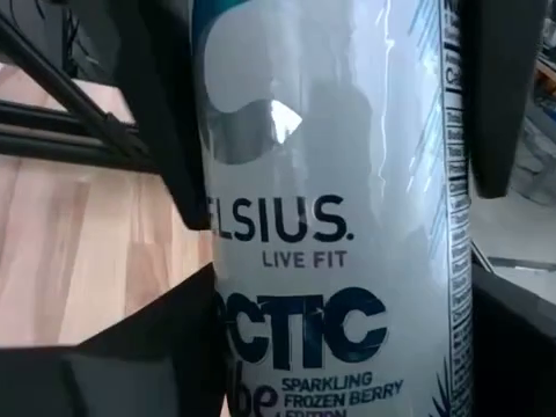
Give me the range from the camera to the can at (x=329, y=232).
6.3 centimeters

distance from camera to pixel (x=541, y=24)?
5.9 centimeters

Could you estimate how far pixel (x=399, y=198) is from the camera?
6.3 centimeters

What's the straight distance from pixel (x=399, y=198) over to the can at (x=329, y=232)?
1.3 centimeters

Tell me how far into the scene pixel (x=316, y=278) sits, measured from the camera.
6.4 centimeters

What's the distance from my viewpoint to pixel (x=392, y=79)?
6.1 centimeters

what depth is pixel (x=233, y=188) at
6.9 centimeters

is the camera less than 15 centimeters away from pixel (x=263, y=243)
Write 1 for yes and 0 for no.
1

